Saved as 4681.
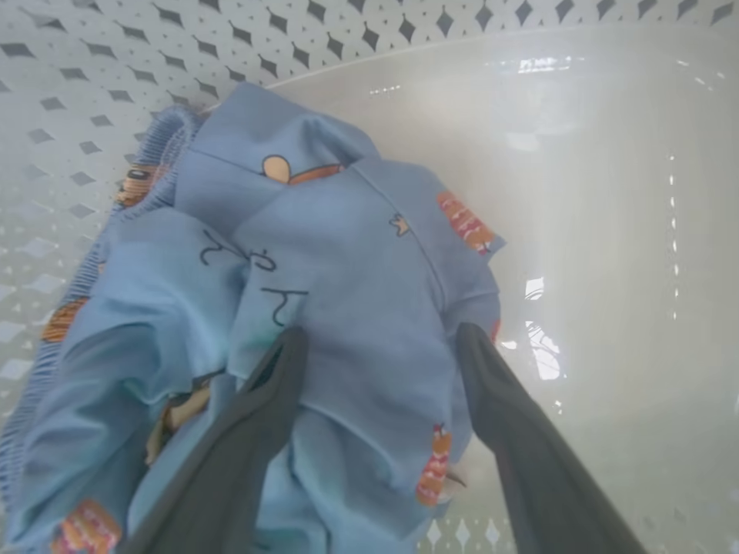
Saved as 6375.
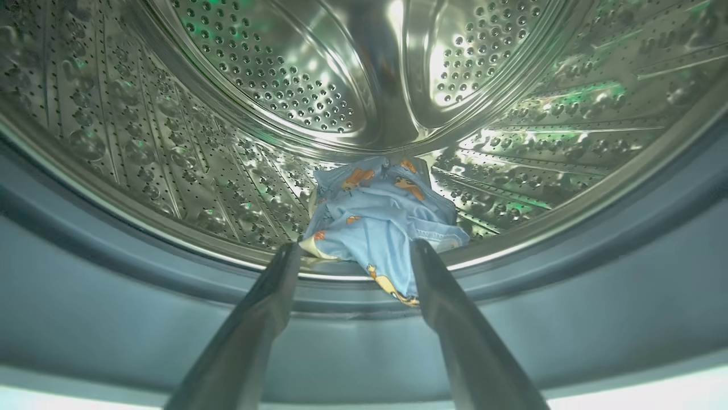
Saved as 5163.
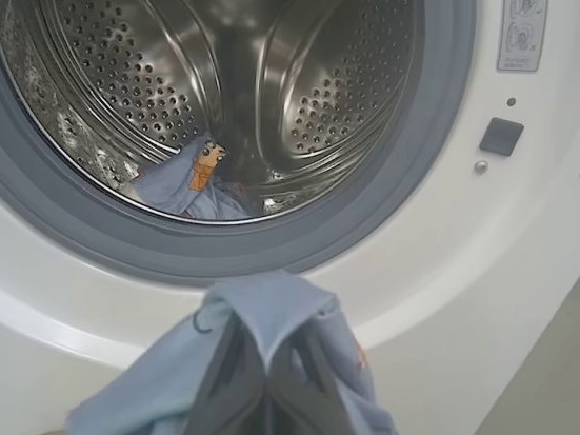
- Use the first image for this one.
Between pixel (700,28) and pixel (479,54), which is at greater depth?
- It would be pixel (479,54).
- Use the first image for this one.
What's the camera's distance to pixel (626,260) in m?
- Around 0.13 m.
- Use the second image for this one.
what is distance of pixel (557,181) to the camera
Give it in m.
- Roughly 0.29 m.
